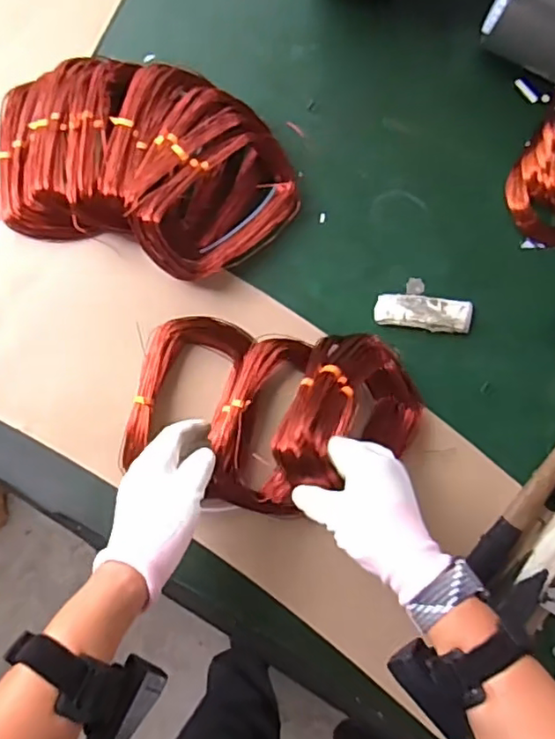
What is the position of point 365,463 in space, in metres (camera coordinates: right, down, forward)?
(0.071, 0.076, 0.483)

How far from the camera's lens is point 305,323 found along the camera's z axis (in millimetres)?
628

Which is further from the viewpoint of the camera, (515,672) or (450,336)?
(450,336)

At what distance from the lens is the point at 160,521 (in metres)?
0.442

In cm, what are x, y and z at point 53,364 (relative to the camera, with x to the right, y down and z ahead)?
(-23.7, -0.5, 62.6)

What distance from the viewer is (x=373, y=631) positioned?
0.593 meters

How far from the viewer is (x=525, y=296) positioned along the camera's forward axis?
648 mm

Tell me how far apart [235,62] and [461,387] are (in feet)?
1.473

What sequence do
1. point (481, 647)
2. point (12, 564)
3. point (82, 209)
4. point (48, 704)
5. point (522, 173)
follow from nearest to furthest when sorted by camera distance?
1. point (48, 704)
2. point (481, 647)
3. point (82, 209)
4. point (522, 173)
5. point (12, 564)

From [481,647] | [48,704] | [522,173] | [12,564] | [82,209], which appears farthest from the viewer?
[12,564]

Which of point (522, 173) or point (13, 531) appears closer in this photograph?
point (522, 173)

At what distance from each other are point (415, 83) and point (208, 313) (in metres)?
0.355

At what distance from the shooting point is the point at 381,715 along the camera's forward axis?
59.7cm

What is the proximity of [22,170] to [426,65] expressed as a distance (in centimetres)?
46.0

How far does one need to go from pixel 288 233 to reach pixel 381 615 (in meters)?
0.410

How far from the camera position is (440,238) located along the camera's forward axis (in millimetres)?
666

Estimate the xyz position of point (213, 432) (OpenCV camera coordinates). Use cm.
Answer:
(-6.3, 6.2, 58.6)

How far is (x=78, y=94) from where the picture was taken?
604mm

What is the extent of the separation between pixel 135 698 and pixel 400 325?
422 mm

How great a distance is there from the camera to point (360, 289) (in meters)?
0.645

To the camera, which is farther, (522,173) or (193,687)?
(193,687)

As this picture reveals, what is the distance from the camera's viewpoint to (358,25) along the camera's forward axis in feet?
2.217

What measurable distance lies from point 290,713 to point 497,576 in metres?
0.905
